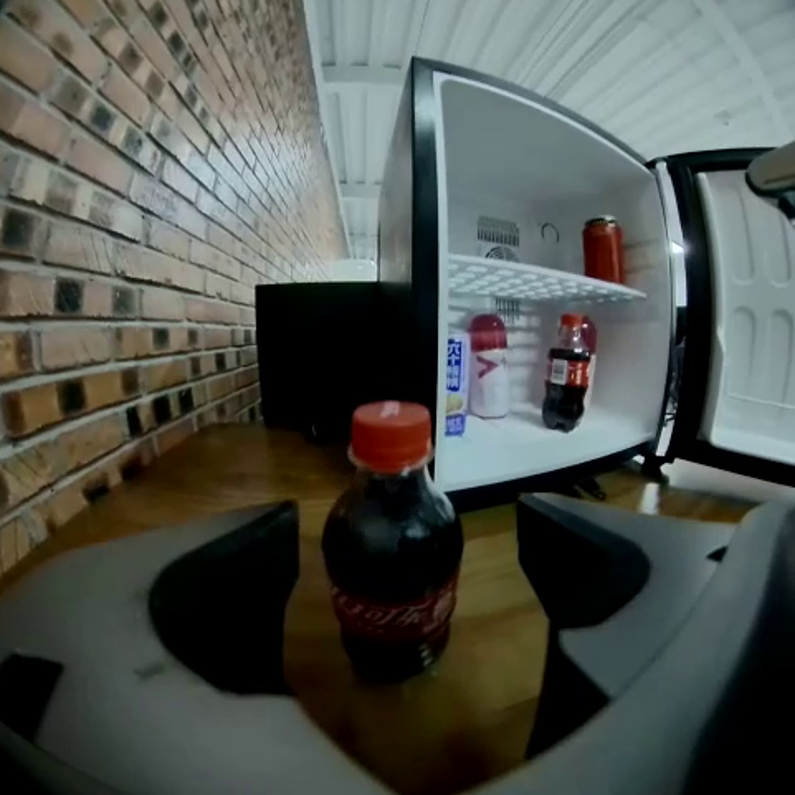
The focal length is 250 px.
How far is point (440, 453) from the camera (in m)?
0.213
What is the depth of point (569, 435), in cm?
29.7
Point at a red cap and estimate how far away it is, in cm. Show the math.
Location: (389, 432)
Edges: (352, 436), (430, 436)
Span in the image = 430 - 352 = 78 px
Real span ~ 2.6 cm
Depth = focal length * real span / span in the image = 250 * 2.6 / 78 = 8.3 cm
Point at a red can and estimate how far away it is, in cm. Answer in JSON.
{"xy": [602, 235], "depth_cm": 27.8}
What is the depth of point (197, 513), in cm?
21.3
